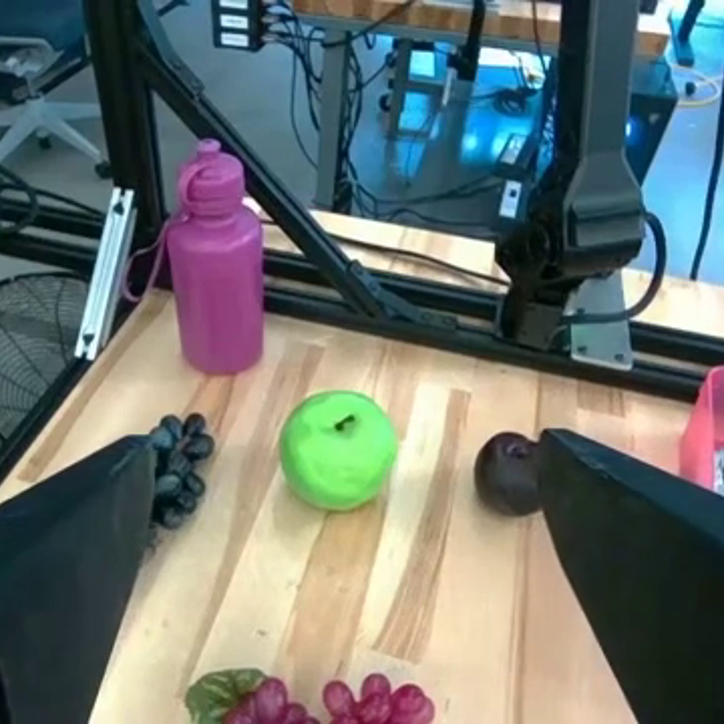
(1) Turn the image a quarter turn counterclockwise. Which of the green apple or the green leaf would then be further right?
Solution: The green leaf.
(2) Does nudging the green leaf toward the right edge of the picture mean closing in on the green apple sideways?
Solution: Yes.
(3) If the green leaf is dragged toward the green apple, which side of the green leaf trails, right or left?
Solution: Left.
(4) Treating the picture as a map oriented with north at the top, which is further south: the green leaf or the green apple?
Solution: The green leaf.
